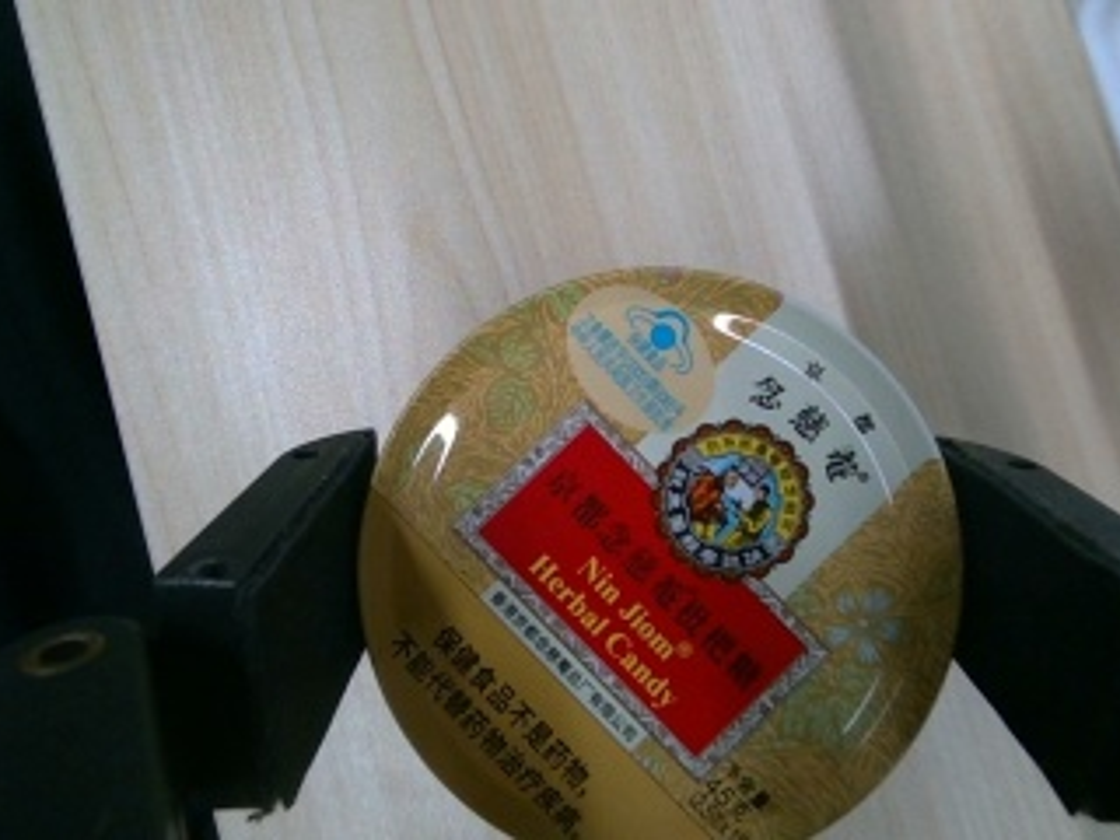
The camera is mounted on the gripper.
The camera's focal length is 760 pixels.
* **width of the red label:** 1.2 centimeters
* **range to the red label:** 7.5 centimeters
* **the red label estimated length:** 3.1 centimeters
